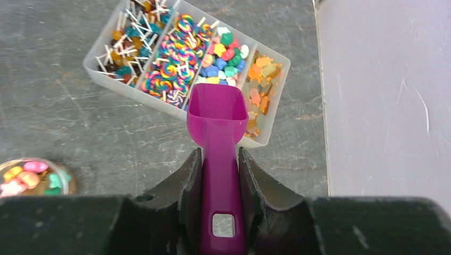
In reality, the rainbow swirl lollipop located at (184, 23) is 4 centimeters wide.
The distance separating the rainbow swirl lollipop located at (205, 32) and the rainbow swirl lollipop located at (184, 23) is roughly 4 centimeters.
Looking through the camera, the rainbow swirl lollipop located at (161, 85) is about 36 centimeters away.
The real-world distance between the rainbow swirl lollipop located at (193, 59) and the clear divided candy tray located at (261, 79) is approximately 13 centimeters.
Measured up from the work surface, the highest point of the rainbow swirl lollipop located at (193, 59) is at 4 centimeters.
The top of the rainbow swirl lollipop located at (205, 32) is 4 centimeters above the work surface.
